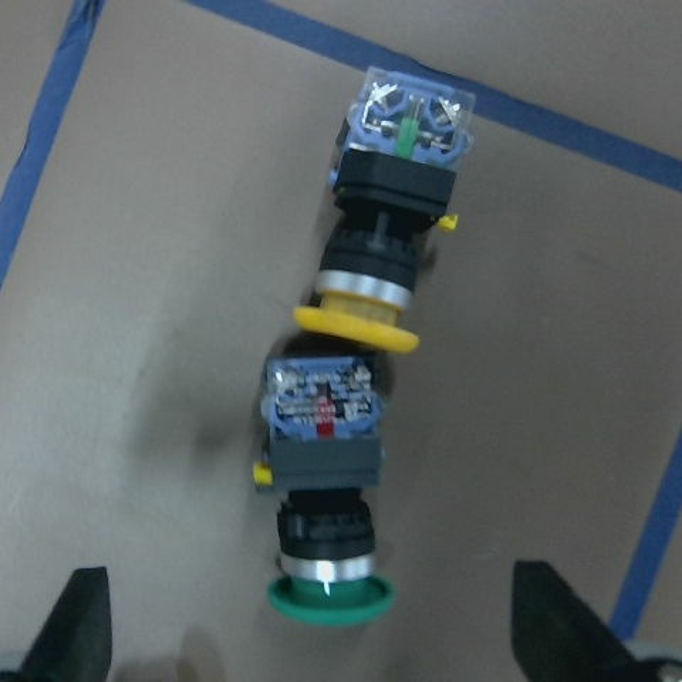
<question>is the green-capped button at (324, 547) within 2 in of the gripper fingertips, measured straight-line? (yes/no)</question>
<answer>Yes</answer>
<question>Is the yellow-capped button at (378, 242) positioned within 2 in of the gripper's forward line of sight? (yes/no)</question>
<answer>No</answer>
